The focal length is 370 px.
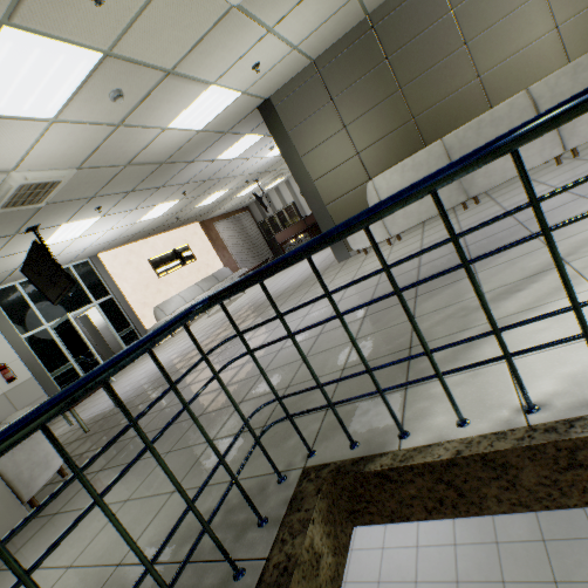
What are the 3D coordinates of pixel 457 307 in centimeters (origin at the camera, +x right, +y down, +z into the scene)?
(115, 11, 276)

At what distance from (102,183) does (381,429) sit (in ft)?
20.7

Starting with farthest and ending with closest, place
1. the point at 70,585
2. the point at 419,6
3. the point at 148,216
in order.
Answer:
the point at 148,216 > the point at 419,6 > the point at 70,585

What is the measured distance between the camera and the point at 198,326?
1060cm

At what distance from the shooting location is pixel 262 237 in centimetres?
2058

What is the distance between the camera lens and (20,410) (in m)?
7.24

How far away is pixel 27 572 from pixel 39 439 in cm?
338

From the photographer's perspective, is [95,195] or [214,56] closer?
[214,56]

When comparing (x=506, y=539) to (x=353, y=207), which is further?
(x=353, y=207)

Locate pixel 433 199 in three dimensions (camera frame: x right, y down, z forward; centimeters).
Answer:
(47, -32, 136)

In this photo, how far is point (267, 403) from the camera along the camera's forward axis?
73.6 inches

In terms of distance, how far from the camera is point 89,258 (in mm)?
10780

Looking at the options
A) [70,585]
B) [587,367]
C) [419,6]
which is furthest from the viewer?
[419,6]

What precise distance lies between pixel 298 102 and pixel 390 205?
641cm

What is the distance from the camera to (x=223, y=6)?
3.96m

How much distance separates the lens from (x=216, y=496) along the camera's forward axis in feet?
6.50

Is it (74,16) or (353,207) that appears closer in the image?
(74,16)

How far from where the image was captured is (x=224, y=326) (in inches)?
311

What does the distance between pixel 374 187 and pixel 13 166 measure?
5.36 meters

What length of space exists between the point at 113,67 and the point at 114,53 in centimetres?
18

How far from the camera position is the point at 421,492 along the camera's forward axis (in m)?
1.55

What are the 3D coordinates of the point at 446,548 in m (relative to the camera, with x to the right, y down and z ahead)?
(1.99, 3.35, 4.80)

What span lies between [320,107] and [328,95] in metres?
0.22
